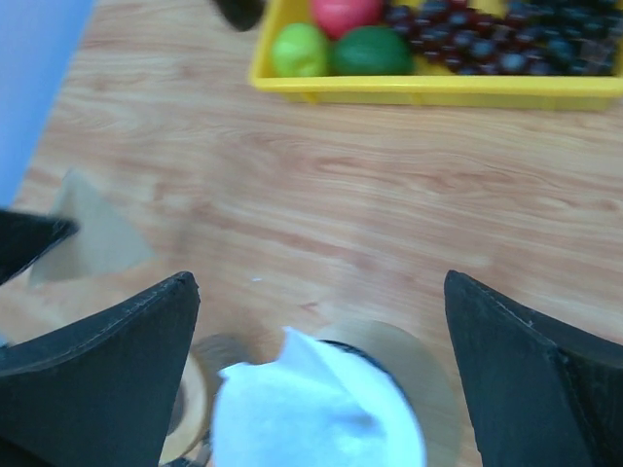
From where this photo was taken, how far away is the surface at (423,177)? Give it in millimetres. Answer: 426mm from the camera.
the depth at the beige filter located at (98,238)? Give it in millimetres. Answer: About 395mm.
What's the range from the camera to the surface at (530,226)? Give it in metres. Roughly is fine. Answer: The camera is 0.37m from the surface at (530,226).
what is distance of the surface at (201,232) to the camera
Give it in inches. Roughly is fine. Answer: Roughly 21in.
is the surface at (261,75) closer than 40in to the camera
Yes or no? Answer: Yes
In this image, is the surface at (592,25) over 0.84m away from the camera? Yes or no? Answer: No
